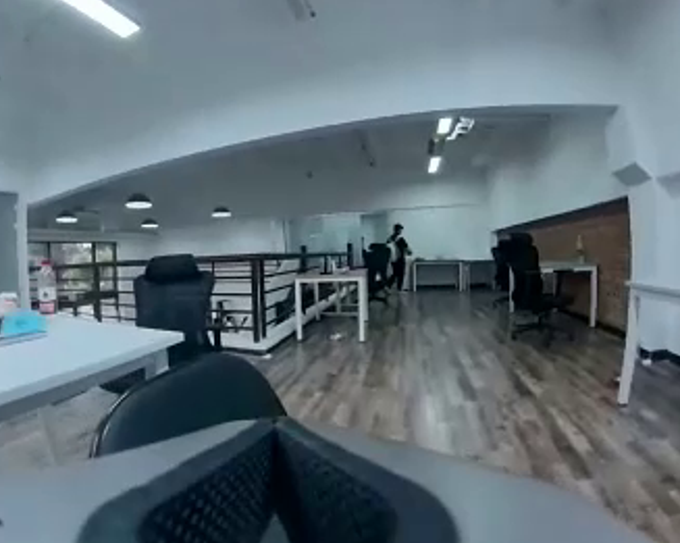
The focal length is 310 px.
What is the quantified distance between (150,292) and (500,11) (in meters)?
3.73

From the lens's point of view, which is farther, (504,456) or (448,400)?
(448,400)

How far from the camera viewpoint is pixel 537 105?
2.39 metres

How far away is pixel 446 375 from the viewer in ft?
8.07

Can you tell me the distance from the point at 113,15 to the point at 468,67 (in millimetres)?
2931

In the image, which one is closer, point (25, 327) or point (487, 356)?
point (25, 327)

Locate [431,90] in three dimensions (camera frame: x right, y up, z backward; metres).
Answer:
(0.849, 1.566, -2.563)

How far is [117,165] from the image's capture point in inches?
132.22

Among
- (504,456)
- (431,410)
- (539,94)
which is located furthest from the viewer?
(539,94)

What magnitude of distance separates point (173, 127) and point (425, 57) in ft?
9.17

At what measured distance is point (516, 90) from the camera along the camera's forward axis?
2.40 meters

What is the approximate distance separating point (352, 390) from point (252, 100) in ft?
9.47

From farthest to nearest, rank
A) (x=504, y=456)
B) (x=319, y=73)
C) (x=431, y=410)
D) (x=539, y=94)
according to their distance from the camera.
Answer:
1. (x=319, y=73)
2. (x=539, y=94)
3. (x=431, y=410)
4. (x=504, y=456)

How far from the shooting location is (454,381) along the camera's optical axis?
2334 mm

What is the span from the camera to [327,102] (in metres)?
2.77

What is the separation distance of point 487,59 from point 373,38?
3.454 feet

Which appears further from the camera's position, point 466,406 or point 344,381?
point 344,381

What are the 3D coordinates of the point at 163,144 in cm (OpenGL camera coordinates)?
(-204.9, 153.4, -318.4)

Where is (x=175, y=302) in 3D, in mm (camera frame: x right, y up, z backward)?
(-970, -192, -1697)

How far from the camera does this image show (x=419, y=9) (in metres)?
2.49

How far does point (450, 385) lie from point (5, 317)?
2.55 m

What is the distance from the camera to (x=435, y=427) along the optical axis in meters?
1.70

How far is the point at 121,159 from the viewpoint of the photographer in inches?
131.48
